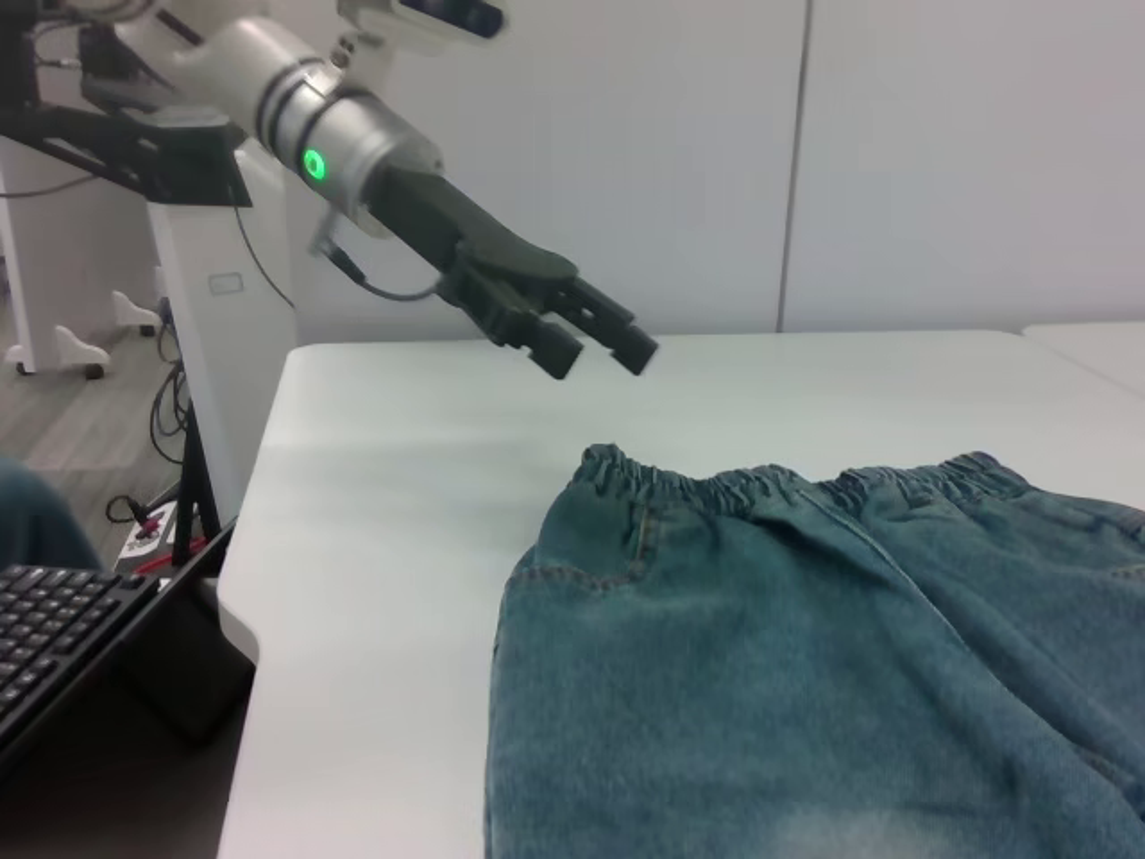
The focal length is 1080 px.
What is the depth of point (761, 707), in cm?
39.6
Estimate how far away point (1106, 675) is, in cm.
42.2
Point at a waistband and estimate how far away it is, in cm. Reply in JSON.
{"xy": [734, 493], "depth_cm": 53.0}
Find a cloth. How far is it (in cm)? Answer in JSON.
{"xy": [881, 663], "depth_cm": 42.2}
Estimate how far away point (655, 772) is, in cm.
36.1
